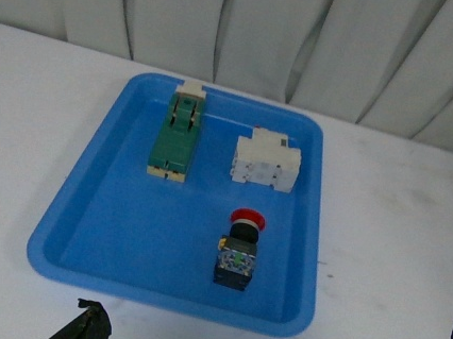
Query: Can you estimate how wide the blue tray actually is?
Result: Roughly 25.5 cm
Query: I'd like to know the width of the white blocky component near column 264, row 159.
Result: Roughly 7.3 cm
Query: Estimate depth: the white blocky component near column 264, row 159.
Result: Roughly 47.5 cm
